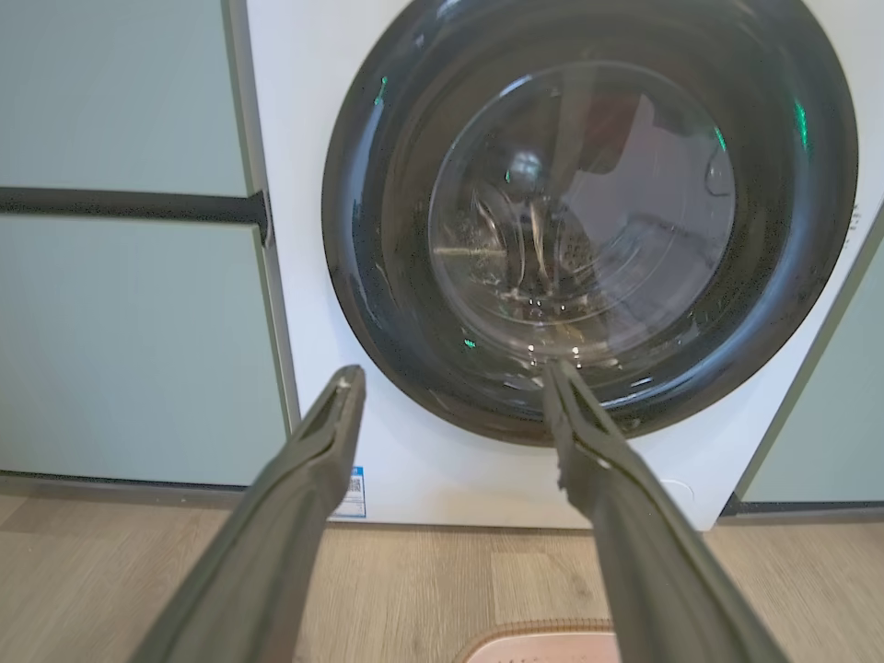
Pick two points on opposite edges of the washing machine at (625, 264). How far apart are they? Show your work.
Physical span ≈ 60.1 cm
Endpoints: (278, 264), (851, 264)
Span in the image = 851 - 278 = 573 px
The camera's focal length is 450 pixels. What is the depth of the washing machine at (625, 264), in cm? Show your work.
Distance = focal length * physical span / span in the image = 450 * 60.1 / 573 = 47.2 cm
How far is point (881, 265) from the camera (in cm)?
48.5
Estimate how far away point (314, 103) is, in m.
0.38
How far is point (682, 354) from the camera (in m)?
0.49
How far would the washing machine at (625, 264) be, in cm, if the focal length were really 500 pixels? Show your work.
Distance = focal length * physical span / span in the image = 500 * 60.1 / 573 = 52.4 cm
